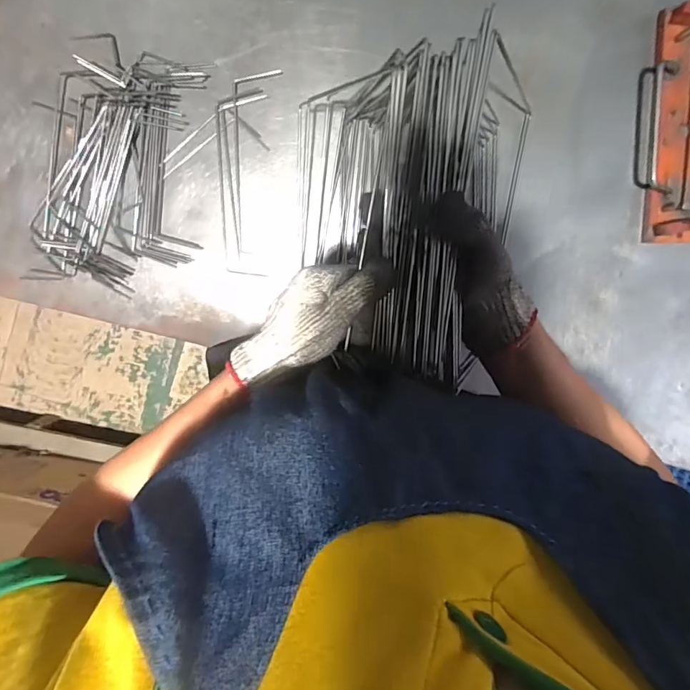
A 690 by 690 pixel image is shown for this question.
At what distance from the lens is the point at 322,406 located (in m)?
0.27

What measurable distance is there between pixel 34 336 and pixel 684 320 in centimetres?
149.6

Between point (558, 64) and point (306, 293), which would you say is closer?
point (306, 293)

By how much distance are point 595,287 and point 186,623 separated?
0.54m

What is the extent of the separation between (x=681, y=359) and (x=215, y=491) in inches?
22.62

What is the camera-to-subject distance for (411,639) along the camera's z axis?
0.549 ft

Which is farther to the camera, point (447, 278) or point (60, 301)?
point (60, 301)

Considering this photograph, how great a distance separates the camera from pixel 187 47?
49.5 centimetres

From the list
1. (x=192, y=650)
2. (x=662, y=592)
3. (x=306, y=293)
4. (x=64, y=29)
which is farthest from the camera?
(x=64, y=29)

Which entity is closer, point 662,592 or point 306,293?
point 662,592

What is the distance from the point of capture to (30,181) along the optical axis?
52.3 centimetres

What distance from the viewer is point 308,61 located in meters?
0.49

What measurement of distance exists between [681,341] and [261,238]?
1.671 feet

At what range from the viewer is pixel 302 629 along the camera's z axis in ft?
0.57

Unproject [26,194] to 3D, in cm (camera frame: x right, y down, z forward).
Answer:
(-39.8, -18.9, 52.7)

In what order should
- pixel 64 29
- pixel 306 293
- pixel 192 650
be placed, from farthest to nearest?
pixel 64 29 → pixel 306 293 → pixel 192 650

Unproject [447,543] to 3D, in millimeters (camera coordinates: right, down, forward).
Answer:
(42, 82, 198)

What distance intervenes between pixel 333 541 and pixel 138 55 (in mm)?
566

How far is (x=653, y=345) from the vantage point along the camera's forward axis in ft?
1.82

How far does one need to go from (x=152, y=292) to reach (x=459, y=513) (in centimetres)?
46.7

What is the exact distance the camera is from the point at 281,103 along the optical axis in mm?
503

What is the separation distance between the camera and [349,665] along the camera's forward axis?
162 mm

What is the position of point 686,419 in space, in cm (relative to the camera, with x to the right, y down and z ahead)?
(40.8, 8.6, 57.5)
